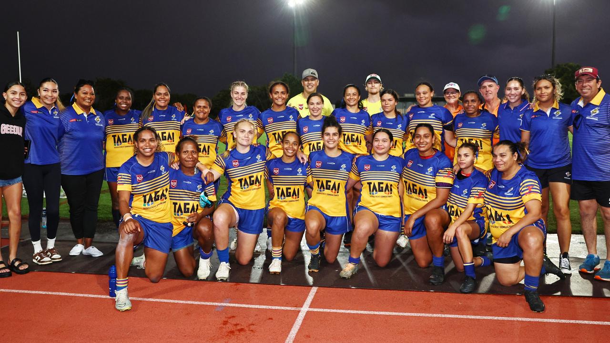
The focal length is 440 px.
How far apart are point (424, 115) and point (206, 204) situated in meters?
3.12

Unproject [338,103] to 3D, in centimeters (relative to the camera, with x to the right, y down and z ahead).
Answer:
(50, -102, 656)

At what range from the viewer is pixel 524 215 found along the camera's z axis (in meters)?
4.45

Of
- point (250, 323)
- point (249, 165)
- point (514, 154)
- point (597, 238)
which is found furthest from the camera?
point (597, 238)

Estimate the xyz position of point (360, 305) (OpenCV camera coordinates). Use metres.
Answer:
(0.53, 1.27, 4.16)

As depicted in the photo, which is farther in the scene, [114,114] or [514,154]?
[114,114]

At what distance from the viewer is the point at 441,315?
3.92 metres

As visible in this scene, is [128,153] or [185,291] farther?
[128,153]

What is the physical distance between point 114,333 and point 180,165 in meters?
2.07

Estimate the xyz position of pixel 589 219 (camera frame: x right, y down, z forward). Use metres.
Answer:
(3.29, 0.56, 5.07)

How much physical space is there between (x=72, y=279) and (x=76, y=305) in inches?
31.8

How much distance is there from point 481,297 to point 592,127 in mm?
2371

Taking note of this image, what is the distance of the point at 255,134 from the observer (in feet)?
18.8

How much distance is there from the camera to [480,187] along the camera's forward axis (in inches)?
192

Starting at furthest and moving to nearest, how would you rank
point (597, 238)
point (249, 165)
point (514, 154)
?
point (597, 238)
point (249, 165)
point (514, 154)

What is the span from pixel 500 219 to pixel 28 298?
16.0 ft

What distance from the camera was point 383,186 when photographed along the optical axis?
5.29m

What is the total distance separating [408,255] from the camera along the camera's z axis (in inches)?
229

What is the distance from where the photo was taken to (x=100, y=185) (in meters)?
5.94

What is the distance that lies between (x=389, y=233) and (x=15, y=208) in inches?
173

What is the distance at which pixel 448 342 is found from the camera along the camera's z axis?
3.43 meters

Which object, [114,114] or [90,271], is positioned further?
[114,114]

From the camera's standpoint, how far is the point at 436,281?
4.69 m
